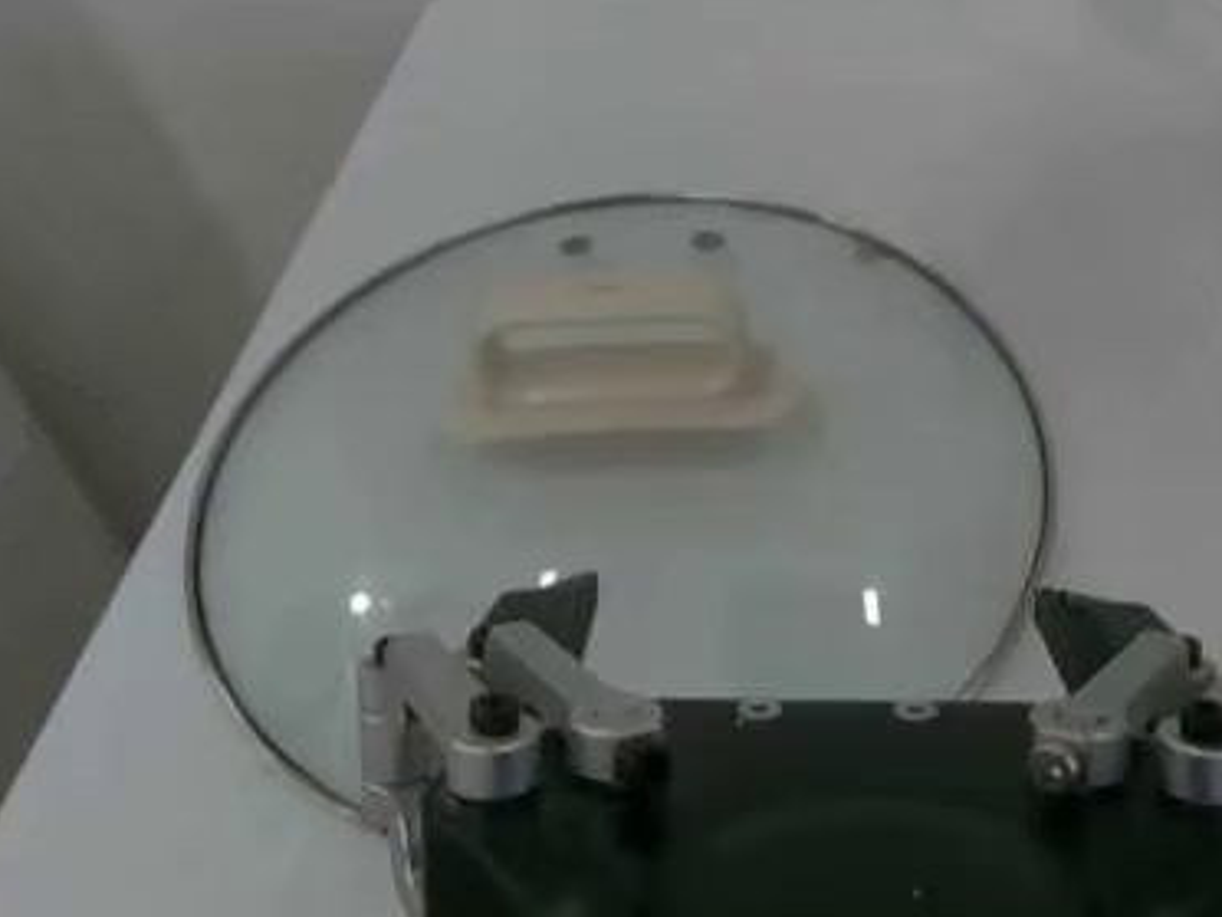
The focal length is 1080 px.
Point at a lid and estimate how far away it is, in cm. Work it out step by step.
Position in the image: (671, 396)
Endpoints: (190, 552), (1031, 401)
Apparent size = sqrt((1031 - 190)**2 + (552 - 401)**2) = 854 px
True size ~ 27.9 cm
Depth = focal length * true size / apparent size = 1080 * 27.9 / 854 = 35.3 cm
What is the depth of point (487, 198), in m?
0.473
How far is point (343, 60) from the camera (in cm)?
66.4
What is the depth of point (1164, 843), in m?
0.134
